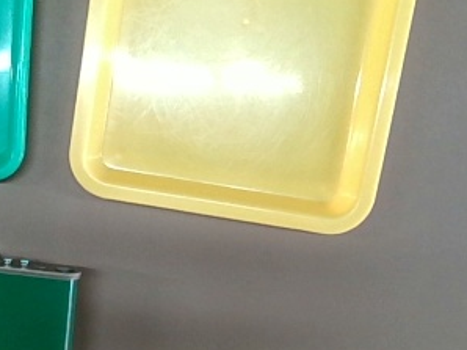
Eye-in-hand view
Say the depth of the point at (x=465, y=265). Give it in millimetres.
Around 577 millimetres.
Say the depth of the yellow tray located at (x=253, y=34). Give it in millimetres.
Around 544 millimetres.
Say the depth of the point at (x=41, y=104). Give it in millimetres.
Around 531 millimetres.
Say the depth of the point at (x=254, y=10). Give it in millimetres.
Around 543 millimetres.
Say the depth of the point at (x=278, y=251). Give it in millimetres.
Around 559 millimetres.
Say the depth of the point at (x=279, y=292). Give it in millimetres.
Around 562 millimetres.
